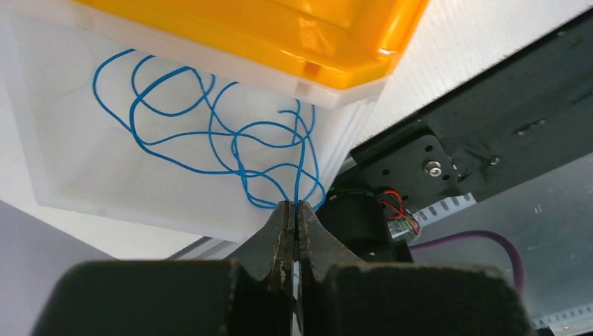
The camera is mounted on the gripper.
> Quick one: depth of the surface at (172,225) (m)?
Roughly 0.196m.
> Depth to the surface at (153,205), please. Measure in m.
Roughly 0.200m.
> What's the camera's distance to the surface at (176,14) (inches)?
Roughly 4.7in.
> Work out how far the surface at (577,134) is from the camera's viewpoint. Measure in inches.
Roughly 9.6in.
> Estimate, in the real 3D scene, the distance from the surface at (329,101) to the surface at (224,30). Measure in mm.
Roughly 55mm.
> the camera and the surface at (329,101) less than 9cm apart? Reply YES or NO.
NO.
